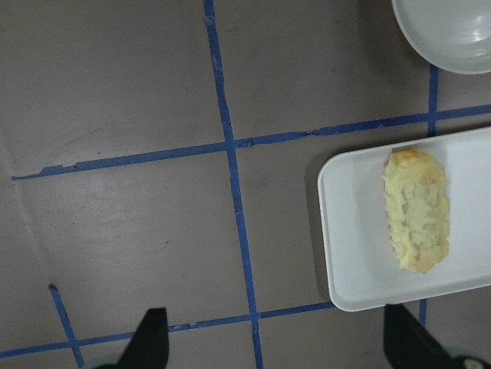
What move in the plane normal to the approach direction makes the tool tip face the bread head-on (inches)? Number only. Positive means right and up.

7.0, 0.7

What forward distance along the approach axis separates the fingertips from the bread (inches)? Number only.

9.5

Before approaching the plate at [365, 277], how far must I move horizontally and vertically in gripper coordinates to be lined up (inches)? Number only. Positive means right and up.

5.7, -3.7

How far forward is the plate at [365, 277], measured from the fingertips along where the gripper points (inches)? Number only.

12.1

